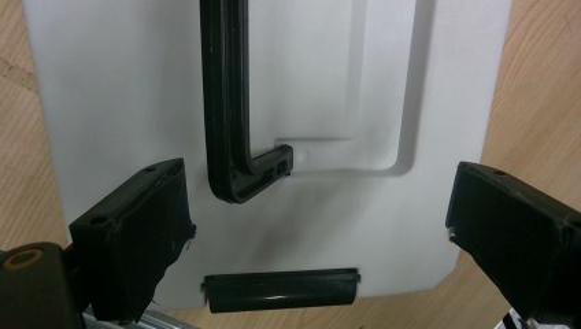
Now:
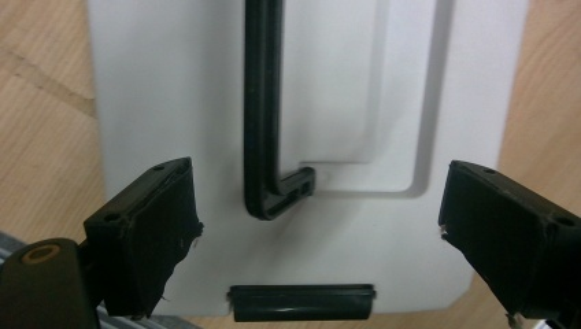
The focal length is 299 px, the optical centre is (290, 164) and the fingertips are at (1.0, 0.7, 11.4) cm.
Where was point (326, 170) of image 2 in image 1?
[305, 148]
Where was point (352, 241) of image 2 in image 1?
[336, 224]
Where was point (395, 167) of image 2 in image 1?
[378, 145]
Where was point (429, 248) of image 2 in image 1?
[415, 229]
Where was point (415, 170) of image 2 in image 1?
[400, 148]
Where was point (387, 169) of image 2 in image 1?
[370, 146]
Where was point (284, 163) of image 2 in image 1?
[255, 141]
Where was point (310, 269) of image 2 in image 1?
[290, 255]
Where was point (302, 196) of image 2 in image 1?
[279, 176]
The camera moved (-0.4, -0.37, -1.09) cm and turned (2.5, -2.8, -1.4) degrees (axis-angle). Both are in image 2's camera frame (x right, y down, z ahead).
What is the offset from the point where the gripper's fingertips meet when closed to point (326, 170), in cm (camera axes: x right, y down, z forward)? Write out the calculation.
Same point in image 1: (305, 148)
Lens distortion: small
Without the rotation = (305, 148) rotated by (-2.5, 2.8, 1.4) degrees = (320, 162)
Parallax in y = 162 - 170 = -8 px, too small to triangulate
Depth by eye ≈ 13.3 cm
Right of the camera = (x - centre x) * depth / focal length = (326 - 290) * 13.3 / 299 = 1.6 cm
Down from the camera = (y - centre y) * depth / focal length = (170 - 164) * 13.3 / 299 = 0.3 cm
From the fingertips = (right, down, depth) - fingertips = (1.6, 0.3, 13.3) - (1.0, 0.7, 11.4) = (0.6, -0.4, 1.9) cm
Between the fingers? no
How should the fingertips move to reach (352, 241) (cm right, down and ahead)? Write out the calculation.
Same point in image 1: (336, 224)
Lens distortion: small
Without the rotation = (336, 224) rotated by (-2.5, 2.8, 1.4) degrees = (350, 240)
Parallax in x = 350 - 352 = -2 px, too small to triangulate
Depth by eye ≈ 13.9 cm
Right of the camera = (x - centre x) * depth / focal length = (352 - 290) * 13.9 / 299 = 2.9 cm
Down from the camera = (y - centre y) * depth / focal length = (241 - 164) * 13.9 / 299 = 3.6 cm
From the fingertips = (right, down, depth) - fingertips = (2.9, 3.6, 13.9) - (1.0, 0.7, 11.4) = (1.9, 2.9, 2.5) cm
Between the fingers? no
